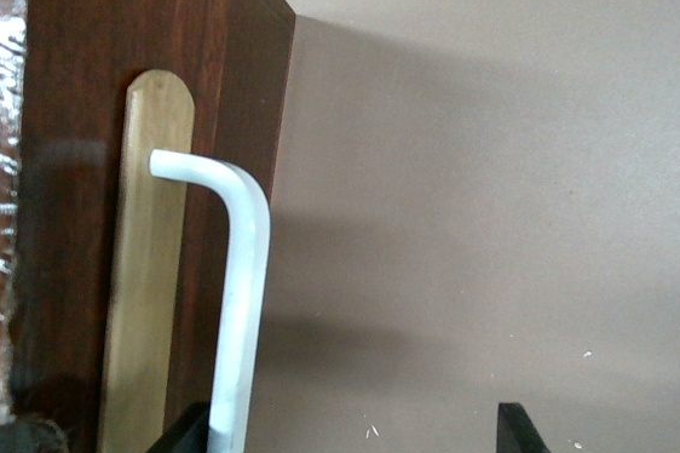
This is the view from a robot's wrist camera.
how far to the drawer at pixel (178, 99) from gripper tips in each direction
I need it in cm.

5.7 to the left; 11.1 up; 0.6 back

